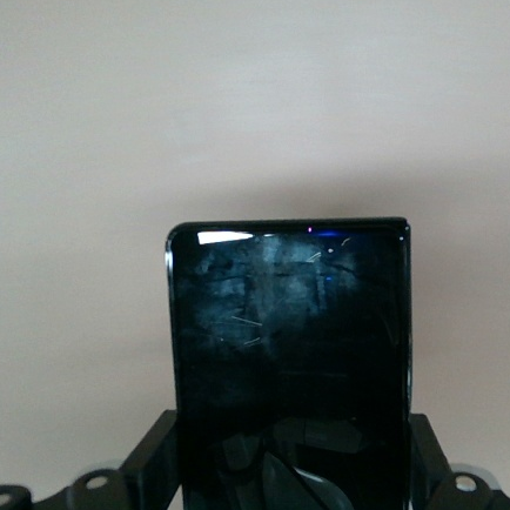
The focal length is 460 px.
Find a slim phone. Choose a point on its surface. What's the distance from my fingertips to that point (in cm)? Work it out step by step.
Where the fingertips would meet: pixel (294, 430), depth ≈ 16.4 cm
Slim phone: pixel (292, 310), depth ≈ 13.1 cm
Ahead = object depth - fingertip depth = 13.1 - 16.4 = -3.3 cm
Right of the fingertips ≈ 0.1 cm
Down from the fingertips ≈ -4.7 cm
Distance = √(ahead² + right² + down²) = √((-3.3)² + 0.1² + (-4.7)²) = 5.7 cm
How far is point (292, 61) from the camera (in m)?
0.262
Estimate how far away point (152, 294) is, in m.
0.300
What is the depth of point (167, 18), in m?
0.256
